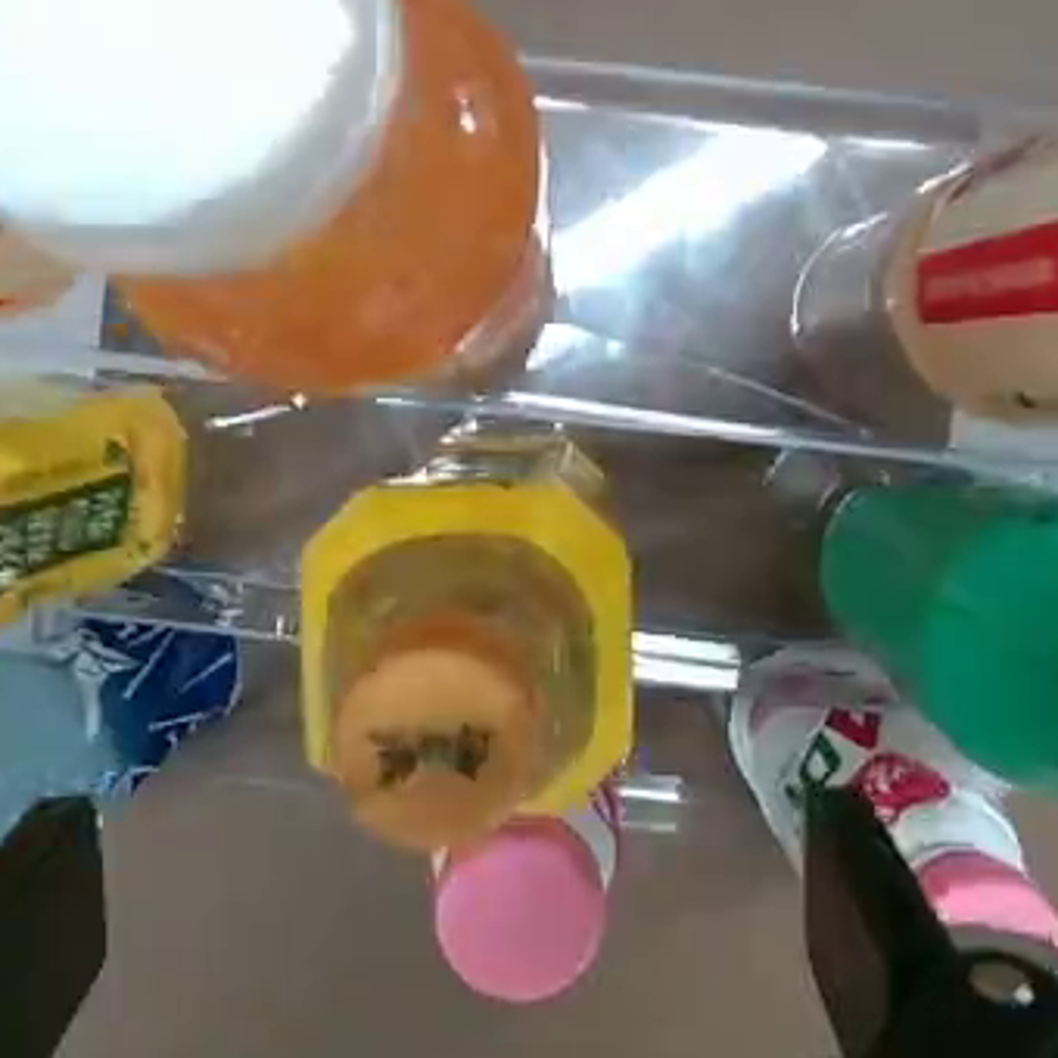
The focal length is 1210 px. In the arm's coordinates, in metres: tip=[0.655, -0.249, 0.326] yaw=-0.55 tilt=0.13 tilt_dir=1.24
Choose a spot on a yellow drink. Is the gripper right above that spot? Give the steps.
Yellow drink: at (455, 667)
Where the gripper would land: (468, 783)
Offset right in the image ≈ -0.002 m
Offset up in the image ≈ 0.015 m
Image right, in the arm's axes = (cos(yaw), sin(yaw)) = (cos(-0.55), sin(-0.55)) = (0.853, -0.523)
Image up, in the arm's axes = (-sin(yaw), cos(yaw)) = (0.523, 0.853)
Move = offset right * image right + offset up * image up = -0.002 * (0.853, -0.523) + 0.015 * (0.523, 0.853) = (0.006, 0.014) m
Target = tip + move = (0.655, -0.249) + (0.006, 0.014) = (0.661, -0.235) m
Distance to move = sqrt(0.006^2 + 0.014^2) = 0.015 m
Lined up (within 0.02 m)? 0.015 < 0.02, so yes
